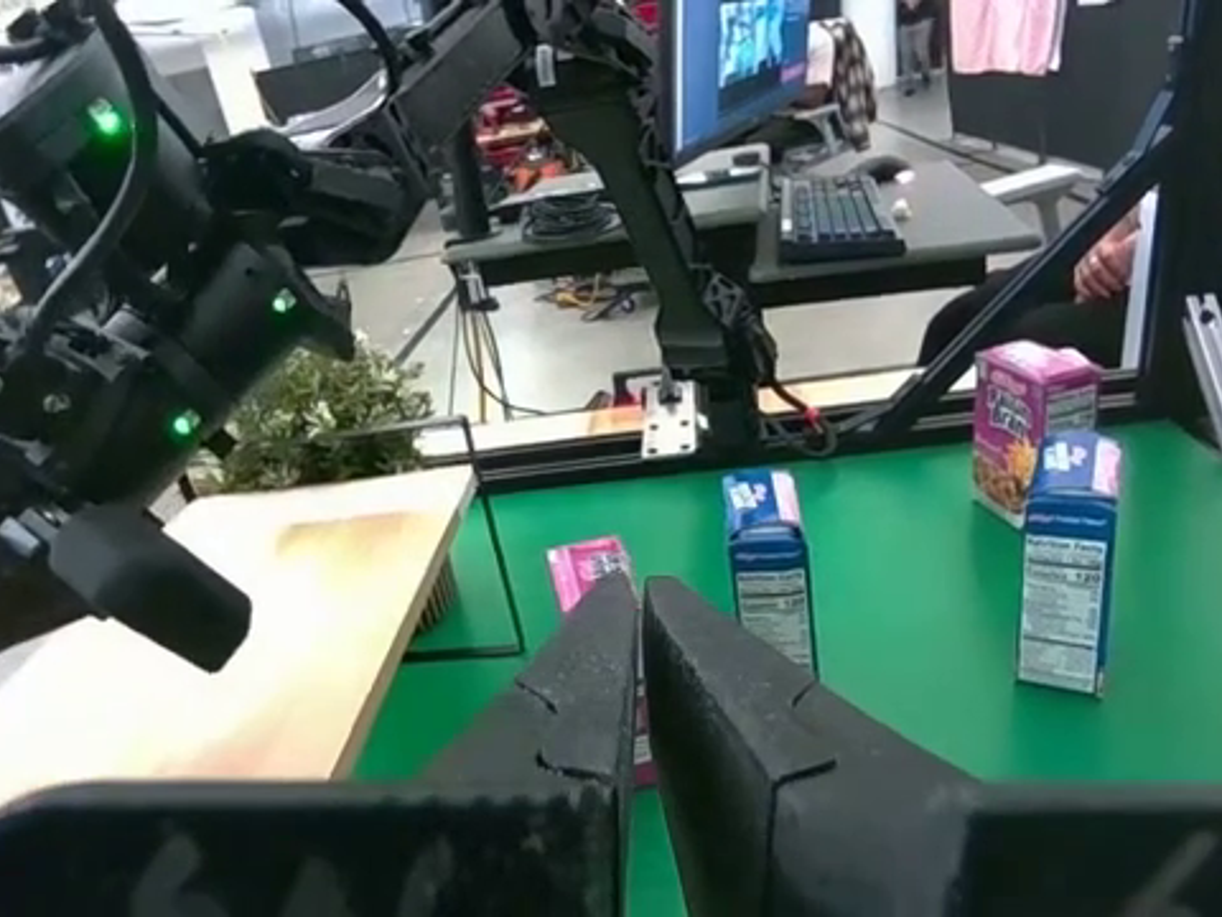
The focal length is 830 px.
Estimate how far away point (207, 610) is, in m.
0.257
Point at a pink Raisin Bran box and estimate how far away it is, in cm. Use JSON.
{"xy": [1039, 380], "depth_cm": 52.9}
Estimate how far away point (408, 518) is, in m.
0.465
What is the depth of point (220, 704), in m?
0.348
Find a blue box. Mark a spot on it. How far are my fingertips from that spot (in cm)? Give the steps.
Where the fingertips would meet: pixel (638, 610), depth: about 11.0 cm
Blue box: pixel (1073, 505), depth: about 40.3 cm
Forward = object depth - fingertip depth = 40.3 - 11.0 = 29.3 cm
Right of the fingertips: about 24.2 cm
Down from the fingertips: about 0.0 cm
Total distance = sqrt(forward^2 + right^2 + down^2) = sqrt(29.3^2 + 24.2^2 + 0.0^2) = 38.0 cm
